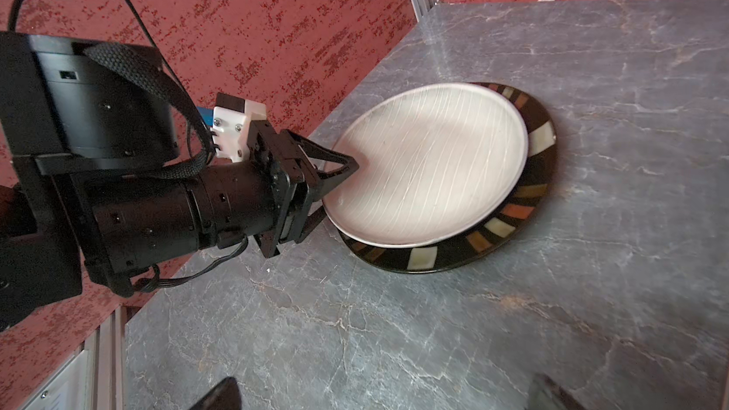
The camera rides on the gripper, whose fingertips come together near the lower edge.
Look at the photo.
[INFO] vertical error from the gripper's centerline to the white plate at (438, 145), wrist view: up 0.02 m
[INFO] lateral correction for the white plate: right
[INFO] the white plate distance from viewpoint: 0.31 m
